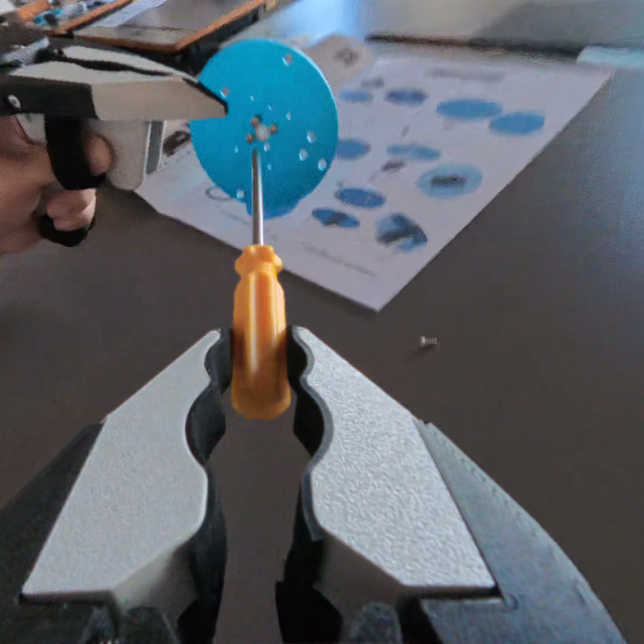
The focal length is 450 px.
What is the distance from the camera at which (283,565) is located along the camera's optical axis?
163mm

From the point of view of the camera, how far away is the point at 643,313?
228mm

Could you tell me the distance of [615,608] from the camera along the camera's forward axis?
146 mm

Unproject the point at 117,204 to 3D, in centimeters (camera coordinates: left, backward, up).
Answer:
(17.9, -37.9, 9.8)

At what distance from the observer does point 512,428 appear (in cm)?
19.4

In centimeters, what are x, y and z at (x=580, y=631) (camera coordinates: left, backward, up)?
(-3.3, -5.9, -4.1)

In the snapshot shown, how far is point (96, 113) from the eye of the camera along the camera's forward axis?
0.726 feet

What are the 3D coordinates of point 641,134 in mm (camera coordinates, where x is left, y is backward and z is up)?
(-194, -327, 113)

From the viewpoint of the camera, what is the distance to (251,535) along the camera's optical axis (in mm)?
171

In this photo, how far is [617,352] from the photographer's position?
214mm

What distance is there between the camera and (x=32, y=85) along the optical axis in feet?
0.682

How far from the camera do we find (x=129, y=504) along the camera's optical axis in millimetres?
69
